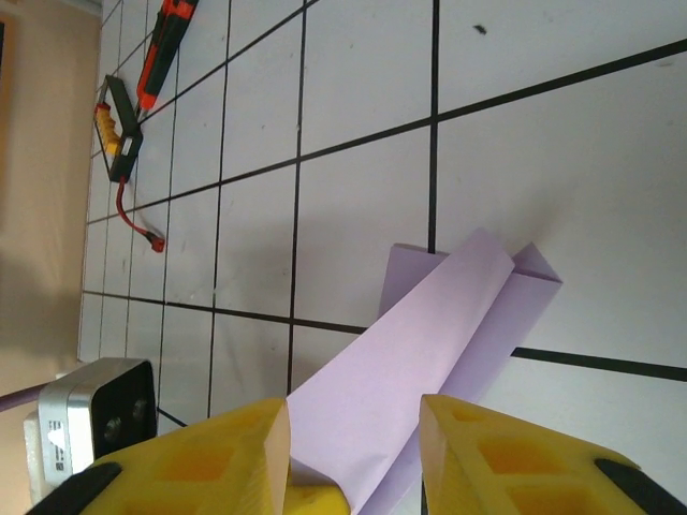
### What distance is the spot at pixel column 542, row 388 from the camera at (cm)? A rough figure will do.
15cm

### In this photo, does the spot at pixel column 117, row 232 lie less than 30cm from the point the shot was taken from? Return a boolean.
False

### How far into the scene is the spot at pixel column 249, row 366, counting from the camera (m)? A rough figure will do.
0.29m

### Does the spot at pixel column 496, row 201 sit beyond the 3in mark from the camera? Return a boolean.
True

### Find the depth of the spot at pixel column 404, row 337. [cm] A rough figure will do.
17cm

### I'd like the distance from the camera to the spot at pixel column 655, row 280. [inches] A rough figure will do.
5in

